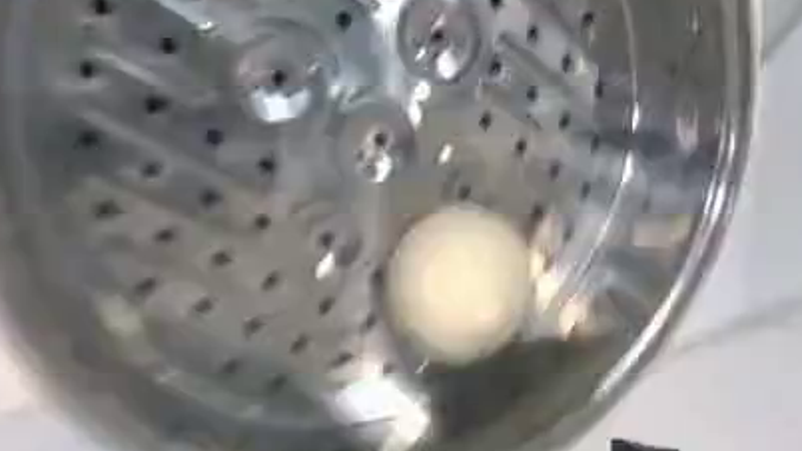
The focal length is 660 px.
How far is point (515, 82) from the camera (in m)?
0.310
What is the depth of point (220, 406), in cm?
30.2
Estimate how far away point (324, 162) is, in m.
0.287
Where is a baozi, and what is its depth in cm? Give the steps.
Pixel: (457, 282)
Edges: (407, 336), (516, 228)
Size in the image = √((516 - 407)² + (336 - 228)²) = 153 px
Actual size ≈ 7.4 cm
Depth = focal length · actual size / size in the image = 660 · 7.4 / 153 = 31.9 cm
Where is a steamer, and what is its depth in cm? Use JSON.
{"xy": [208, 166], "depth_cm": 26.8}
